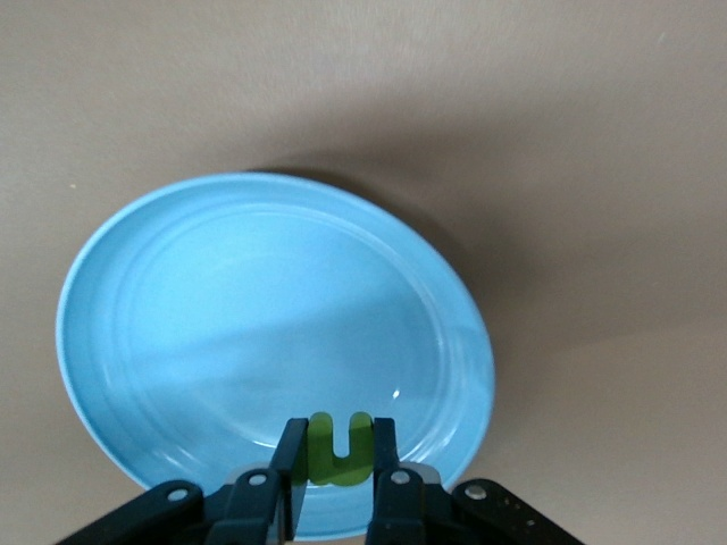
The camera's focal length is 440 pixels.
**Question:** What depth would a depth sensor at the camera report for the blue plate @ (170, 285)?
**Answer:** 202 millimeters

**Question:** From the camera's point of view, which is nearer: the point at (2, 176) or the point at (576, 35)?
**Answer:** the point at (576, 35)

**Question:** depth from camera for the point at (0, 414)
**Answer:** 245 millimeters

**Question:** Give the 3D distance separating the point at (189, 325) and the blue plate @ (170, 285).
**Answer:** 21 millimeters

